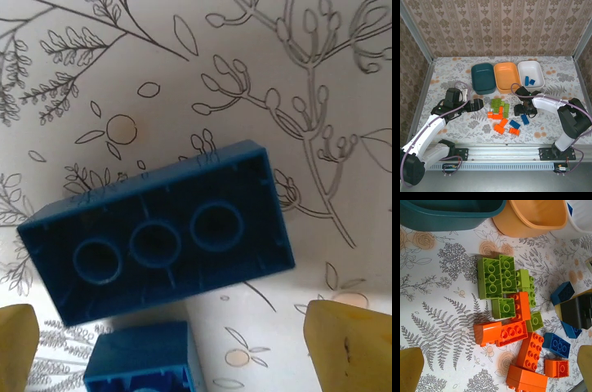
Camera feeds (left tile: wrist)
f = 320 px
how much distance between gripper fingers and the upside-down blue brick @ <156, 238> 2.5 cm
